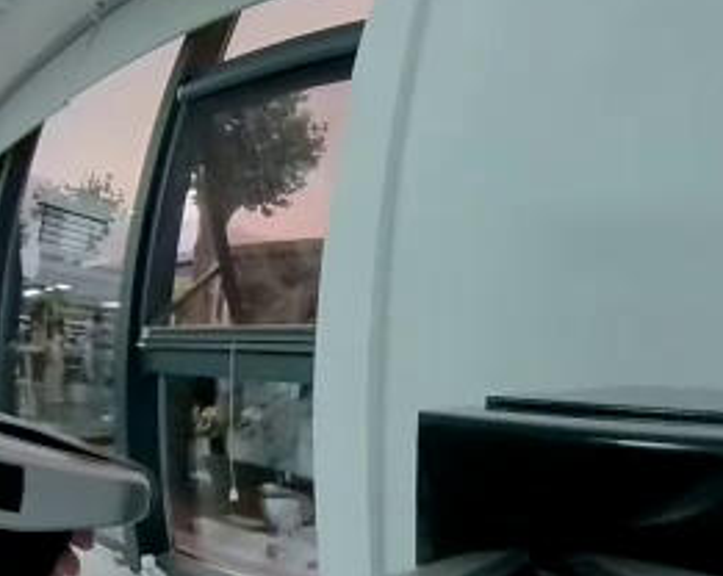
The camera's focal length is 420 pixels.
Question: Which is closer to the camera if you compare the spot at pixel (477,325) and the spot at pixel (217,231)?
Answer: the spot at pixel (477,325)

Question: camera to the spot at pixel (558,106) distance pls
A rough figure will do.
Answer: roughly 532 millimeters

Question: How far is the spot at pixel (439,67) away from the spot at pixel (217,231)? A rough figure will do.
Answer: roughly 863 millimeters

Question: Compute the depth of the spot at pixel (439,67) in camera coordinates. A rough figure will do.
Answer: roughly 654 millimeters

Question: distance camera the spot at pixel (250,447)
A rough figure will do.
Answer: roughly 1163 millimeters

Question: how far past the spot at pixel (685,441) is the spot at pixel (439,20), depth-wise
A rough figure will do.
Answer: roughly 604 millimeters

Question: What is the distance between the spot at pixel (250,447) and the spot at pixel (477,325), measured point to point? A rough figure will do.
Answer: roughly 867 millimeters

Question: In the actual world, the spot at pixel (439,20) is how far from the spot at pixel (685,441)? A rough figure will do.
Answer: roughly 782 millimeters

